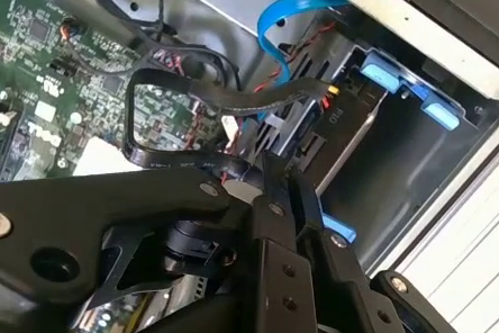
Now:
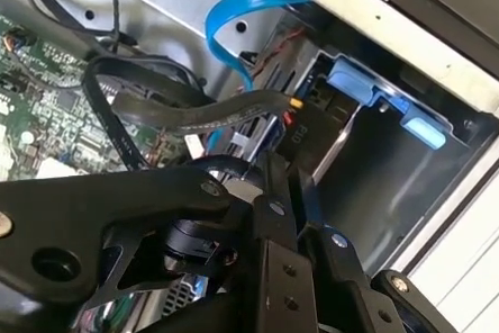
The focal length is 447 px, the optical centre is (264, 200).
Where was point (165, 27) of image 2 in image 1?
[204, 18]
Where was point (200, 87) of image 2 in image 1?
[235, 73]
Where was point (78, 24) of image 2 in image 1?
[124, 14]
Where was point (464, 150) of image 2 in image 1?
[474, 131]
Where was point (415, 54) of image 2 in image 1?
[435, 49]
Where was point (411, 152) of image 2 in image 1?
[429, 133]
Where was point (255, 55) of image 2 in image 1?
[291, 47]
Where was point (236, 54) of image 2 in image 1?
[277, 47]
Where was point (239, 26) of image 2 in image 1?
[280, 21]
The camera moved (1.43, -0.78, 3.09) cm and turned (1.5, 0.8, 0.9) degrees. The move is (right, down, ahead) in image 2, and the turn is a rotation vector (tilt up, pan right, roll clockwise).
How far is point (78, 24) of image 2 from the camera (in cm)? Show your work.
In image 1: (124, 14)
Lens distortion: small
With the camera's turn undone = (124, 14) rotated by (-1.5, -0.8, -0.9) degrees = (116, 29)
Parallax in x = 116 − 78 = 38 px
Pixels from centre = 116 − 264 = -148 px
Depth = (focal length × move right − pixels from centre × move ahead) ÷ parallax = (447 × 1.43 − (-148) × 3.09) ÷ 38 = (639.21 − (-457.32)) ÷ 38 = 1096.53 ÷ 38 = 28.9 cm
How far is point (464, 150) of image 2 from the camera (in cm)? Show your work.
In image 1: (474, 131)
Lens distortion: small
With the camera's turn undone = (474, 131) rotated by (-1.5, -0.8, -0.9) degrees = (465, 140)
Parallax in y = 140 − 150 = -10 px
Pixels from centre = 140 − 200 = -60 px
Depth = (focal length × move down − pixels from centre × move ahead) ÷ parallax = (447 × (-0.78) − (-60) × 3.09) ÷ (-10) = (-348.66 − (-185.4)) ÷ (-10) = -163.26 ÷ (-10) = 16.3 cm
